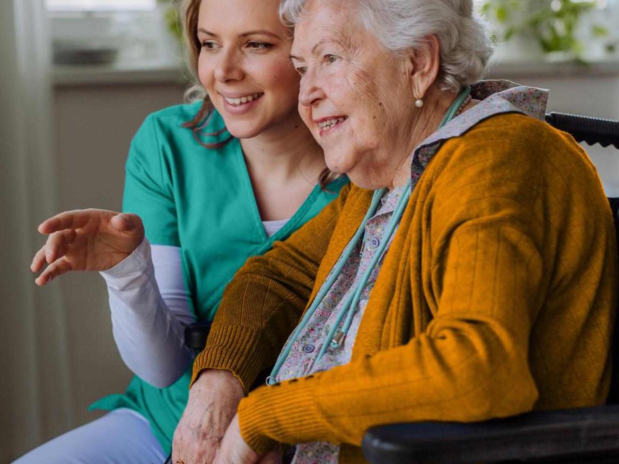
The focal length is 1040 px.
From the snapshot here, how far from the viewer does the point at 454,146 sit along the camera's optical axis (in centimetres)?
108

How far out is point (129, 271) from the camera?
4.57ft

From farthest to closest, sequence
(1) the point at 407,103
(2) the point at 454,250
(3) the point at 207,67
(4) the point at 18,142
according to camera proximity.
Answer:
(4) the point at 18,142 → (3) the point at 207,67 → (1) the point at 407,103 → (2) the point at 454,250

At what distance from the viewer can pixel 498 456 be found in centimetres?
93

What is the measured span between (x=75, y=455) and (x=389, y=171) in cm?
61

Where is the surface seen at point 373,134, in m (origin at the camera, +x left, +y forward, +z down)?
(-0.07, 1.20, -0.11)

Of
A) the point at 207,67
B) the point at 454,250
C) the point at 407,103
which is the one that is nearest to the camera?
the point at 454,250

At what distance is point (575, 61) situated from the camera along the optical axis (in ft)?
10.7

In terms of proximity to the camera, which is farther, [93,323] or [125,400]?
[93,323]

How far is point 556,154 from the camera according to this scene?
106cm

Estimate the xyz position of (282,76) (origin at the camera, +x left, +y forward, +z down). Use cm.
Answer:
(4, 147, -22)

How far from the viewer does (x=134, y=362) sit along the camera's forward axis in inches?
60.0

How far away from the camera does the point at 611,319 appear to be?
1.08m

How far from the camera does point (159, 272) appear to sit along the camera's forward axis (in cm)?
160

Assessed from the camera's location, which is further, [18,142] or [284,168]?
[18,142]

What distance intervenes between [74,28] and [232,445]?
1828 millimetres

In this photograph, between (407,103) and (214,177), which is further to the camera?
(214,177)

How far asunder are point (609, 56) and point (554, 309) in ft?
8.14

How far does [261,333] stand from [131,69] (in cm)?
142

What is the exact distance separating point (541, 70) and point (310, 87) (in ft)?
6.83

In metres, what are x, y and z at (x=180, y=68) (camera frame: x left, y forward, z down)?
(0.33, 2.64, -0.42)

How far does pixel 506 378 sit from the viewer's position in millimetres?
945

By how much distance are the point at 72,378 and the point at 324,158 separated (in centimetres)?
143
